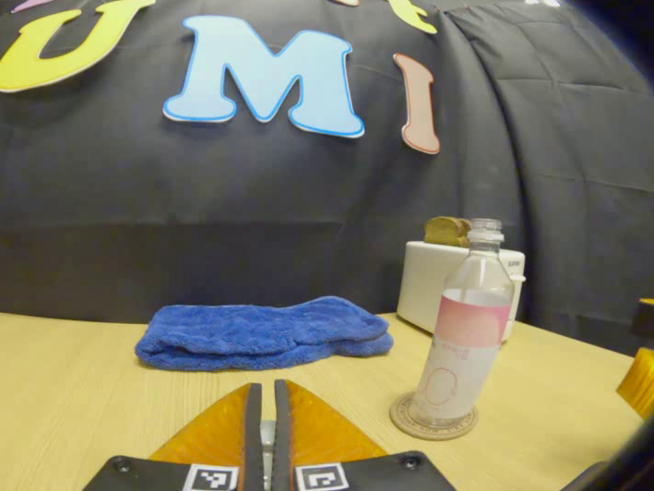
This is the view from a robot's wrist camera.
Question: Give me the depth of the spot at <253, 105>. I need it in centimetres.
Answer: 46.7 centimetres

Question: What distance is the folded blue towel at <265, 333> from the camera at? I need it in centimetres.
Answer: 37.7 centimetres

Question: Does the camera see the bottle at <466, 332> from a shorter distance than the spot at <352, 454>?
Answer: No

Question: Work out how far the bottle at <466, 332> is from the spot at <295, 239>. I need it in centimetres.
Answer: 37.3 centimetres

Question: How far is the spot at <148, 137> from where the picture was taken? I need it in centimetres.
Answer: 39.1 centimetres

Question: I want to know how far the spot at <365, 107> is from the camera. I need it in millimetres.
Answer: 586 millimetres

